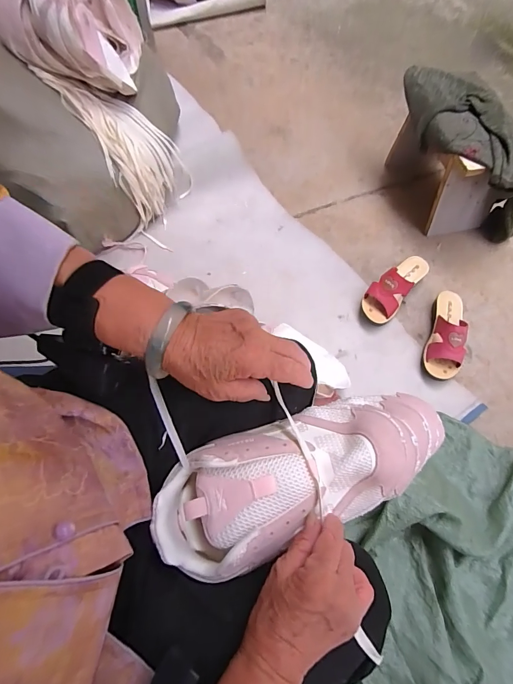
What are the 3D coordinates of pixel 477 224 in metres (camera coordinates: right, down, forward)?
(0.617, -0.321, 0.949)

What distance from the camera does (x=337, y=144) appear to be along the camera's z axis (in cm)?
109.1

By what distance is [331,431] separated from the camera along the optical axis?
358mm

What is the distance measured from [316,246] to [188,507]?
76.1 centimetres

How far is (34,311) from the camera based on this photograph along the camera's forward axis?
279mm

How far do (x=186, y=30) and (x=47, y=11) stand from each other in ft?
2.71

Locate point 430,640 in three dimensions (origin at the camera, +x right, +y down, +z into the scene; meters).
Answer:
(0.289, 0.492, 0.559)

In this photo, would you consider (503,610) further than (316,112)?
No

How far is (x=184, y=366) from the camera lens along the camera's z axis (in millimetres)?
282

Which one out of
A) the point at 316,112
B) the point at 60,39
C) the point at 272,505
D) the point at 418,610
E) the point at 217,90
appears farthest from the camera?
the point at 217,90

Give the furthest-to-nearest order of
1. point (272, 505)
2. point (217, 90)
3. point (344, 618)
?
point (217, 90)
point (272, 505)
point (344, 618)

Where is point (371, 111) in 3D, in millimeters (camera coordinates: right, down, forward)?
(405, -785, 1219)

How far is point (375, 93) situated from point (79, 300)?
1.47 metres

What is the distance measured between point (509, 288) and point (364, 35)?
128.5 cm

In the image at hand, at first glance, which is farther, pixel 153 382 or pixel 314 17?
pixel 314 17

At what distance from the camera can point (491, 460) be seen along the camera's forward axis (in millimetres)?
677

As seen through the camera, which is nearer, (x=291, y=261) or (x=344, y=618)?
(x=344, y=618)

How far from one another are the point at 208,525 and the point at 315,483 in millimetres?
101

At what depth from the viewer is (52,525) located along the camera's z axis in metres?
0.21

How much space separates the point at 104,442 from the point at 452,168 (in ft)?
2.89

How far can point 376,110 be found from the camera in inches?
47.50

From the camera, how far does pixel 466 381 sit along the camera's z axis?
30.56 inches

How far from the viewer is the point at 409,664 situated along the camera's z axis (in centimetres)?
55.8
